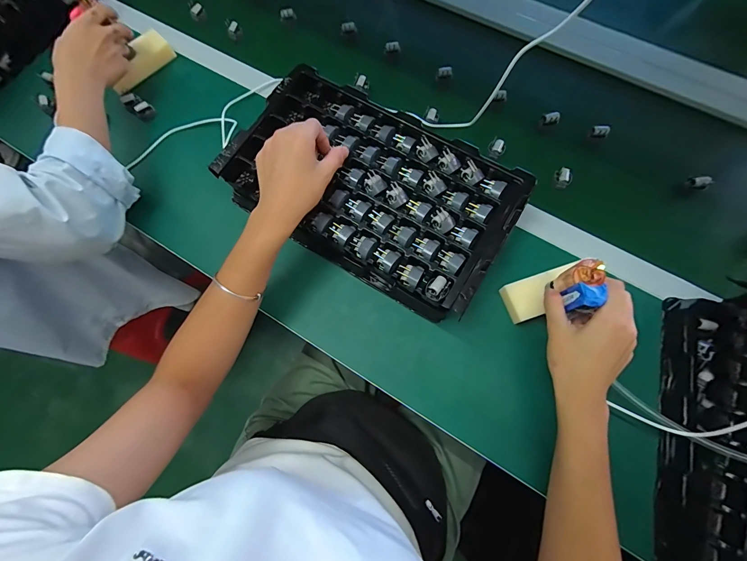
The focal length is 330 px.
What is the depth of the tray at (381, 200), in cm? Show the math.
Edges: (241, 130), (486, 274)
True size ~ 35.7 cm
Apparent size = sqrt((486 - 241)**2 + (274 - 130)**2) = 284 px
Distance = focal length * true size / apparent size = 330 * 35.7 / 284 = 41.5 cm
